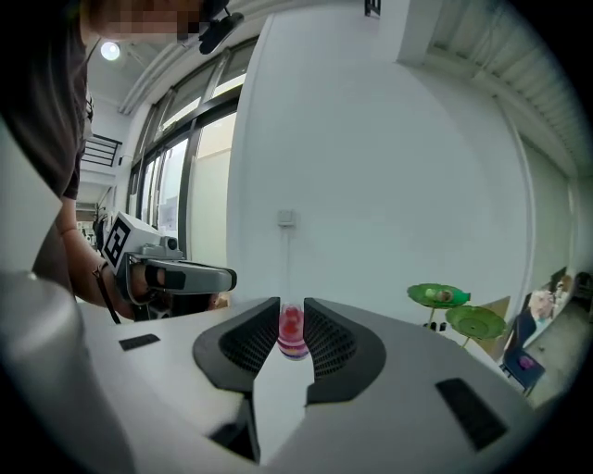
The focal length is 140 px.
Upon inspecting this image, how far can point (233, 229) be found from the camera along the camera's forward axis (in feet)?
2.54

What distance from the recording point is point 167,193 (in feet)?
4.91

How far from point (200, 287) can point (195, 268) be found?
0.02m

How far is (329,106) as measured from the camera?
2.051 feet

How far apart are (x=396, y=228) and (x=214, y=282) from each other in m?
0.72

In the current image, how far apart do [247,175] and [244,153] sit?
0.511 ft

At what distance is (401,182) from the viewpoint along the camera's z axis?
0.55 meters

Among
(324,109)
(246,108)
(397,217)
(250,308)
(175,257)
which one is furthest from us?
(246,108)

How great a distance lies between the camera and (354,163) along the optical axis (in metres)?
0.61

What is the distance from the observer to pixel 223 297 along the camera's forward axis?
2.585 feet

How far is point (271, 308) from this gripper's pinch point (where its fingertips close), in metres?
0.01

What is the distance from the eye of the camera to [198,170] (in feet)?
4.44

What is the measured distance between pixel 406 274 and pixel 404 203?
1.127ft

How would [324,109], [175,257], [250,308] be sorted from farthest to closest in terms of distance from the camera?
[324,109] > [175,257] > [250,308]

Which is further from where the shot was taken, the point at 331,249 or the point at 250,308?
the point at 331,249

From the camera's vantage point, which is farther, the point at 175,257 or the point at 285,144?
the point at 285,144

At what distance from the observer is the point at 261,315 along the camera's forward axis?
0.08 m

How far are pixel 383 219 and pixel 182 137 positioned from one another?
8.214 ft

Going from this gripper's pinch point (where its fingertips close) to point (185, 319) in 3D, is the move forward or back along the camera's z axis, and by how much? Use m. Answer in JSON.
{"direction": "back", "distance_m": 0.051}

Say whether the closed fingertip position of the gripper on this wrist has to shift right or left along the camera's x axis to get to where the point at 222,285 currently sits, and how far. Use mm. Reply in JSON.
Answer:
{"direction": "left", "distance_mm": 71}

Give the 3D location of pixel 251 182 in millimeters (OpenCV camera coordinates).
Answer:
(-238, -283, 756)

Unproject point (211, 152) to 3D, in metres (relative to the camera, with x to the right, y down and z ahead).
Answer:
(-0.913, -0.899, 1.311)

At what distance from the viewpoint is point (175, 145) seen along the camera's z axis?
148.6 cm

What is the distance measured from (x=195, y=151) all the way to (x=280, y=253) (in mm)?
1699

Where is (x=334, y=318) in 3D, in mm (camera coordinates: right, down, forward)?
(23, 48, 69)

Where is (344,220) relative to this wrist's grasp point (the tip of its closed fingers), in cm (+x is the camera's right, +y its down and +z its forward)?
(24.7, -10.7, 52.7)
